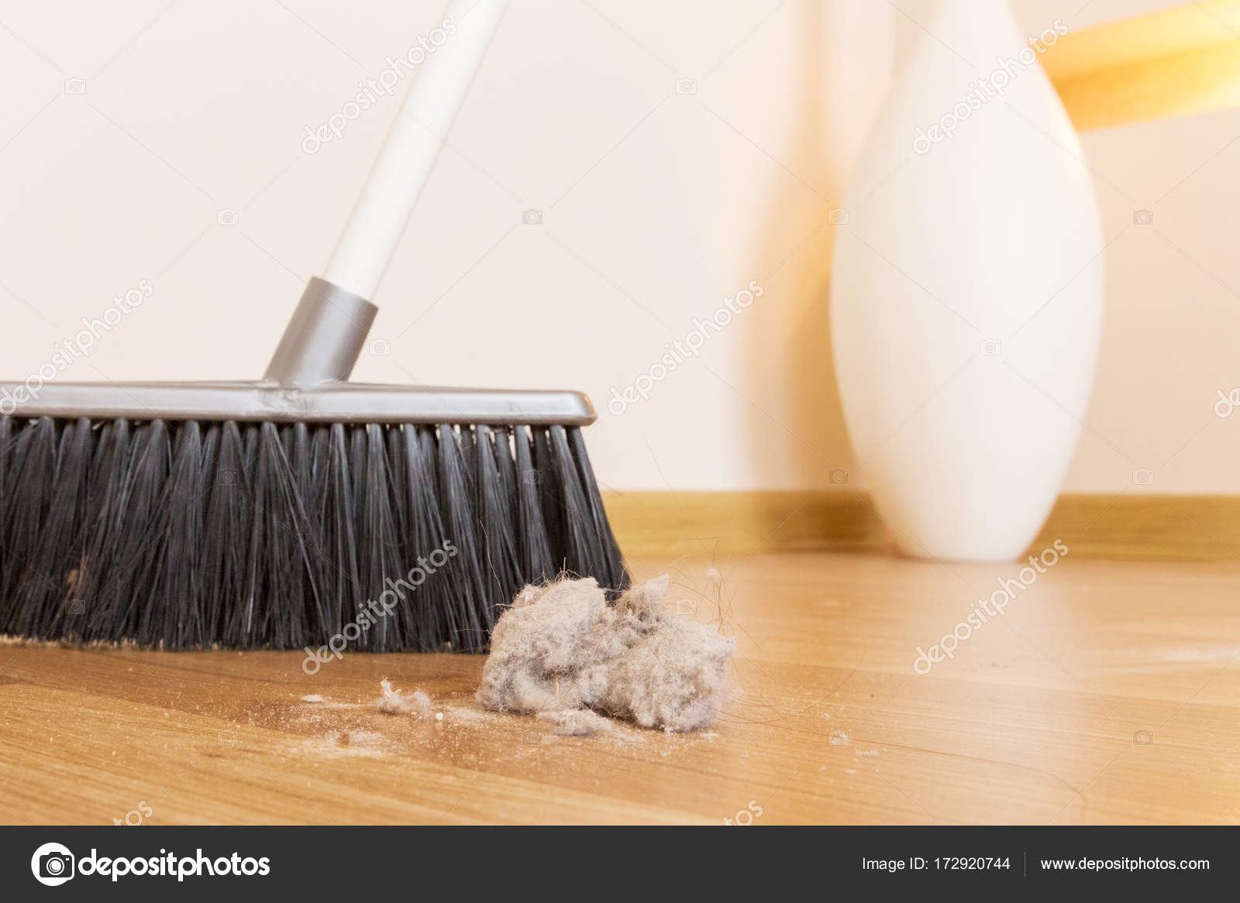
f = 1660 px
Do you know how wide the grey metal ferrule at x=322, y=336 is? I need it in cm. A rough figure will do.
Roughly 3 cm.
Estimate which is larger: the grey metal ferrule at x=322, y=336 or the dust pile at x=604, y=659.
I'd go with the dust pile.
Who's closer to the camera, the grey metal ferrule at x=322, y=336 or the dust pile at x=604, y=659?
The dust pile sits closer.
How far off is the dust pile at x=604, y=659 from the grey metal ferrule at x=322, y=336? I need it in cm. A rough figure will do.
The distance is about 25 cm.
